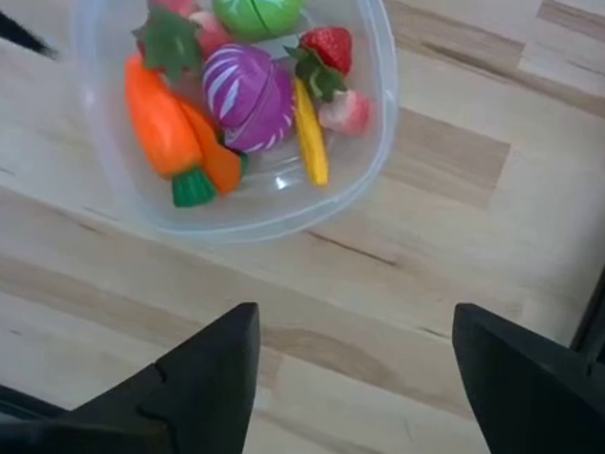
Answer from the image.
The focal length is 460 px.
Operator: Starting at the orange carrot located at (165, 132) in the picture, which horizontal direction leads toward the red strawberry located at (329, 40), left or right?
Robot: right
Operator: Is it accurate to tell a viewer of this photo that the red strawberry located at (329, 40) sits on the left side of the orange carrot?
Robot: no
